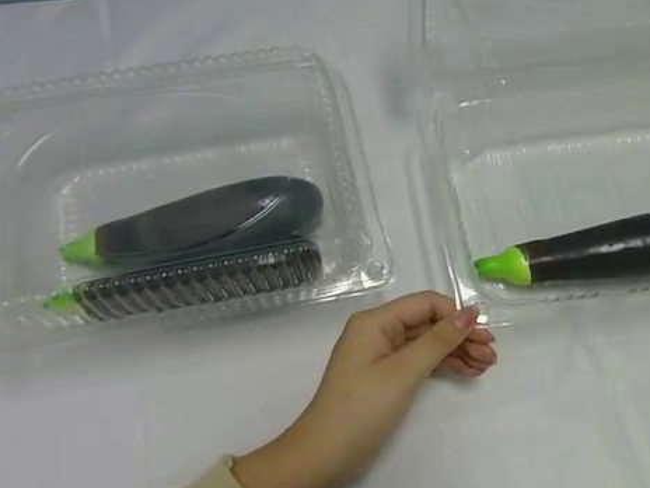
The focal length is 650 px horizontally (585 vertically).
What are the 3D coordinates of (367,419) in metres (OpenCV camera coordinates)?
(0.021, 0.092, 0.308)

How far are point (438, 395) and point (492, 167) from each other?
17.7 centimetres

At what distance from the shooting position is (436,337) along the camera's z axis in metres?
0.323

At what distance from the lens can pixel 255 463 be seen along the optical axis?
313mm

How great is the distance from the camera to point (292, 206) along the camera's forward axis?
1.296ft

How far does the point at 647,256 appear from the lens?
38.4 cm

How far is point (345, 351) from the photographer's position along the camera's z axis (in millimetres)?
329

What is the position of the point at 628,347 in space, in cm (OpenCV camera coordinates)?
(18.8, 7.1, 38.8)

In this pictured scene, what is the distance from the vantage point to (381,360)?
31.8 centimetres

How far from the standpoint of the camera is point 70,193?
17.70 inches

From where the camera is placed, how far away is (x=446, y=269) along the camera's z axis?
0.414 m

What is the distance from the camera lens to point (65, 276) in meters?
0.418

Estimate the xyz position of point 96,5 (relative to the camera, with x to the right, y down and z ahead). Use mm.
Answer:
(-178, -209, 532)
